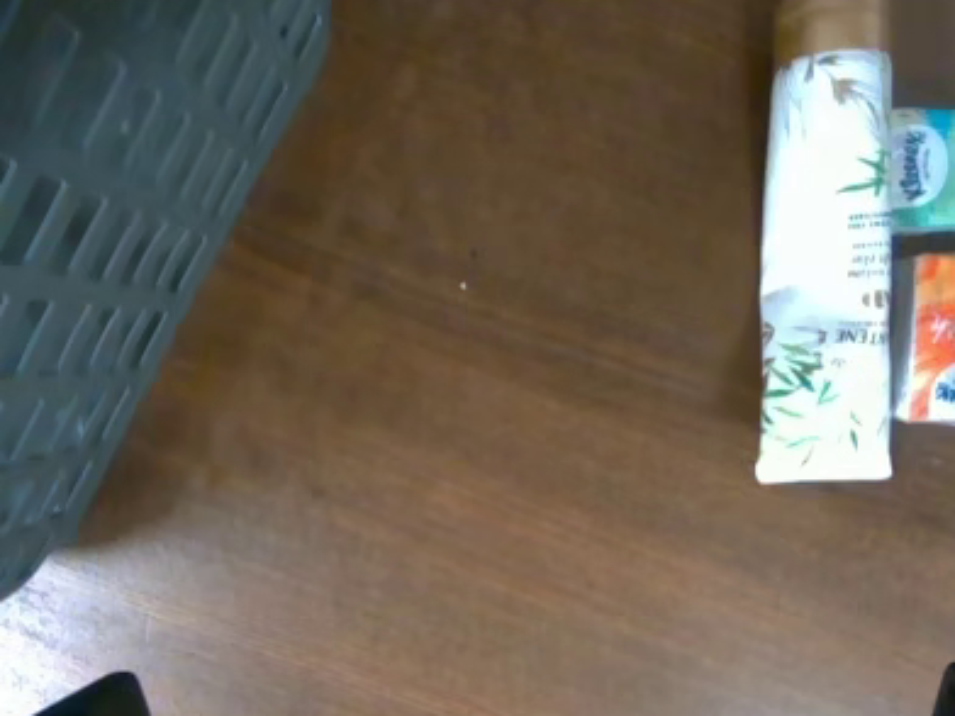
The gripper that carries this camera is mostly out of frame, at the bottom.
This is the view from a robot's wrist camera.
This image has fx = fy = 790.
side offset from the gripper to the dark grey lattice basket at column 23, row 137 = left by 5.2 in
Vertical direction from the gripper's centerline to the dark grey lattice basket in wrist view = up
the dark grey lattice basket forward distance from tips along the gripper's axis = 5.5 in
